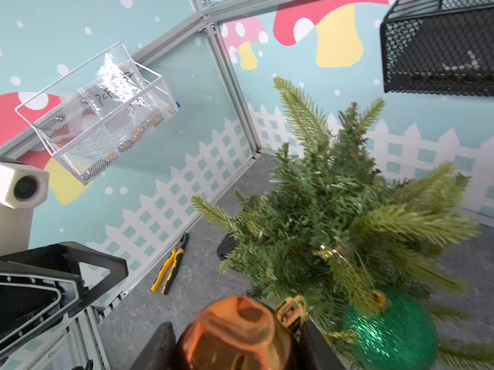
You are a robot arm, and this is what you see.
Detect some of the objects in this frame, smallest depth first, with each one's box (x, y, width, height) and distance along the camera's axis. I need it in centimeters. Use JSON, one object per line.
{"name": "white wire basket", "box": [15, 42, 163, 142], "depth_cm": 52.1}
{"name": "yellow black pliers", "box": [151, 232, 38, 63], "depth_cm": 69.7}

